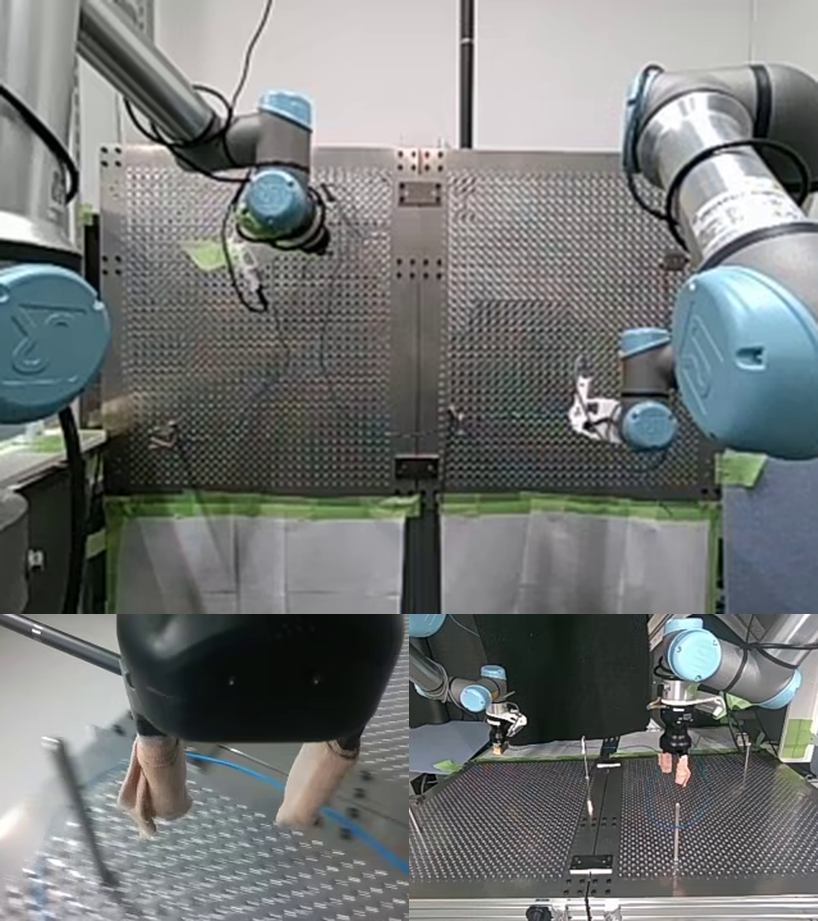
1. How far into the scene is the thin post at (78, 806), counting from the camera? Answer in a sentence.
Seen from the camera, the thin post at (78, 806) lies at a depth of 0.256m.
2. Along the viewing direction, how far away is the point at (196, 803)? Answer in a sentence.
The point at (196, 803) has a depth from the camera of 0.392m.
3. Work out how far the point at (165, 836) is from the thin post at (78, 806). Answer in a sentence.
The distance separating the point at (165, 836) and the thin post at (78, 806) is roughly 0.124m.
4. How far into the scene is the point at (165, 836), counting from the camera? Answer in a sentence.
From the viewpoint of this photo, the point at (165, 836) is 0.364m away.
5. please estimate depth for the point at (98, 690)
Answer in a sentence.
Relative to the camera, the point at (98, 690) sits at a depth of 0.516m.
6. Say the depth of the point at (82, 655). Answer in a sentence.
In camera coordinates, the point at (82, 655) has a depth of 0.623m.
